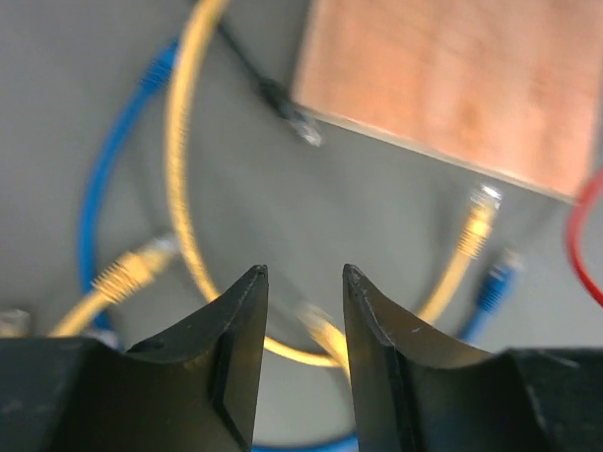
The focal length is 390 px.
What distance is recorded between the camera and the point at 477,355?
0.065m

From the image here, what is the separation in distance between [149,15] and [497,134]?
22.0 centimetres

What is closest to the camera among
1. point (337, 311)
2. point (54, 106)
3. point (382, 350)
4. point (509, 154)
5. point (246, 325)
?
point (382, 350)

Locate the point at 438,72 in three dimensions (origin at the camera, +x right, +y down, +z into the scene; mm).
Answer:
(85, -96, 238)

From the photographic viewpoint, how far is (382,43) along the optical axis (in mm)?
227

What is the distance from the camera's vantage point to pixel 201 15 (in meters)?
0.170

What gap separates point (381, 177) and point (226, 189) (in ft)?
0.310

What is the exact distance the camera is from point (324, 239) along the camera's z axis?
0.737ft

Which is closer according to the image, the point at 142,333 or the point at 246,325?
the point at 246,325

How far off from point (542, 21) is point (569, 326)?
218 millimetres

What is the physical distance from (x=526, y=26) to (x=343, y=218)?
0.186 meters

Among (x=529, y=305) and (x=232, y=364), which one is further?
(x=529, y=305)

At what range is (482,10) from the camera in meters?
0.248

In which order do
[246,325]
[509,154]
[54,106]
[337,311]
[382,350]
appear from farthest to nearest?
[509,154] → [337,311] → [54,106] → [246,325] → [382,350]

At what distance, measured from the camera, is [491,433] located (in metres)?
0.036

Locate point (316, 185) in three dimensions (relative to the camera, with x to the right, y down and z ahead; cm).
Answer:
(0.9, -2.3, 22.4)

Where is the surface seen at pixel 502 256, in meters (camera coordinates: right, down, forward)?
(0.137, 0.021, 0.261)

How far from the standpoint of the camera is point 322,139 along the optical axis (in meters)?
0.225

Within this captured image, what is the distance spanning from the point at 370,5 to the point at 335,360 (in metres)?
0.209

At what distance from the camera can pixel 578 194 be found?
0.909ft

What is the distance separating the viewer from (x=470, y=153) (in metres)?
0.244

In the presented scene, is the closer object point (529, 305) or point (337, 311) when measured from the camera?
point (337, 311)

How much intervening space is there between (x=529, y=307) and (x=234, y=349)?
0.258 meters
